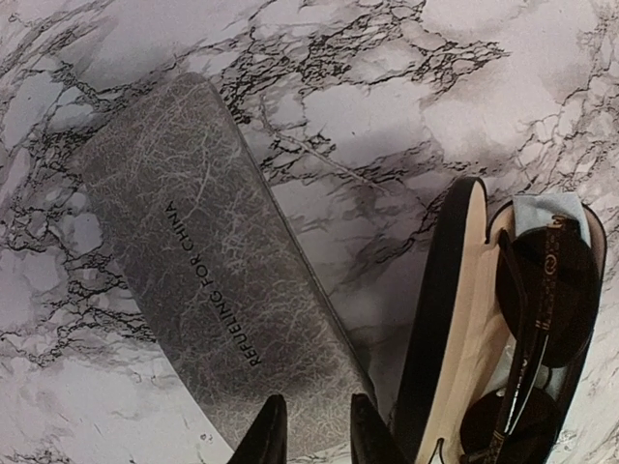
> distance from camera to point x=162, y=101 (centimetres)?
roughly 10.6 centimetres
> Is point x=232, y=299 more remote from the camera than point x=368, y=278? Reply YES or NO.
NO
> What distance is point x=444, y=342 from the camera at (centimetres)?
roughly 9.7 centimetres
> Which one is closer up, point x=96, y=149 or point x=341, y=157?
point x=96, y=149
> I'd like to know the distance between point x=444, y=342 and point x=475, y=160. [centimetres]
roughly 9.8 centimetres
> Range to point x=475, y=160 (centimetres)?
roughly 14.9 centimetres
> What's the spatial distance between point x=162, y=101 and point x=368, y=278 (centimetres)?
roughly 11.7 centimetres
